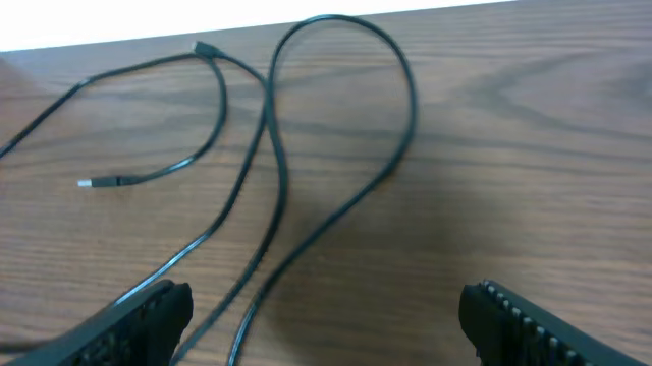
### What is the depth value of the point at (265,337) (inches)?
7.1in

### closest to cam between the point at (378,72) and the point at (333,303)?
The point at (333,303)

### How far is the point at (546,321) from where the picture was taken (inches)?
2.7in

### Where along the depth axis is the point at (16,143), counting from the camera (inches)?
11.8in

### Say the depth of the point at (613,272). In inches, please.
6.5in

